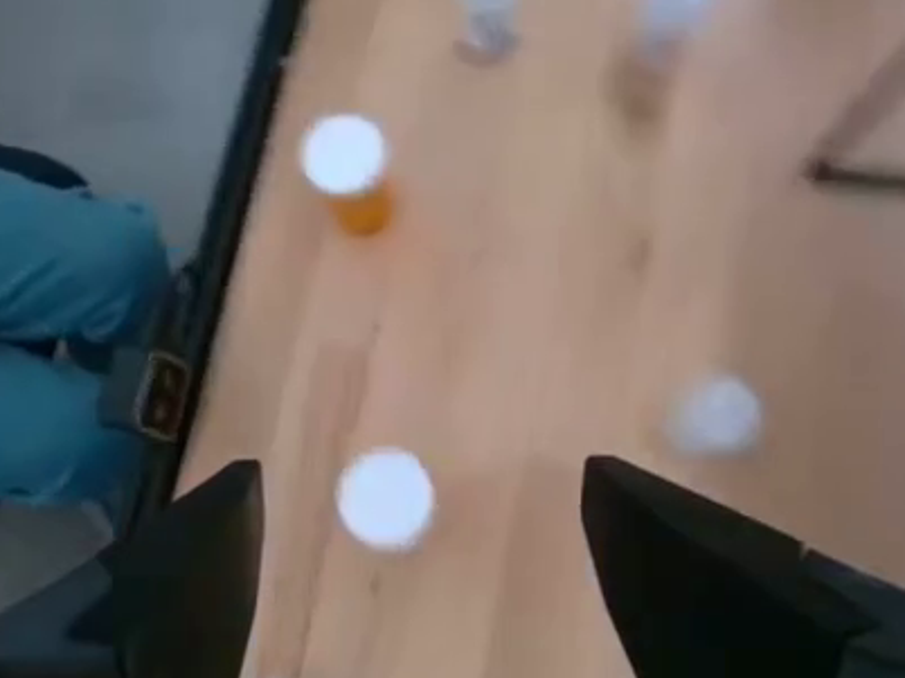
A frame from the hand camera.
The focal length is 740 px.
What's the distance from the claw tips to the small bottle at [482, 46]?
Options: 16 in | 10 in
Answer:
16 in
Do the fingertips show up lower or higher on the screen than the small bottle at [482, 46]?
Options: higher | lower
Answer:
lower
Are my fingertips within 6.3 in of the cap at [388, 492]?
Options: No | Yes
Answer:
No
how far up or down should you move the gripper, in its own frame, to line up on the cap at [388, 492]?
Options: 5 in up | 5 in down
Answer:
5 in down
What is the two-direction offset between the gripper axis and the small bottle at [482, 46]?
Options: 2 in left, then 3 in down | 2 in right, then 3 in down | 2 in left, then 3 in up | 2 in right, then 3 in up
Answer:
2 in right, then 3 in up
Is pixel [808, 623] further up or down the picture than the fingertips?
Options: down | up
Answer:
down
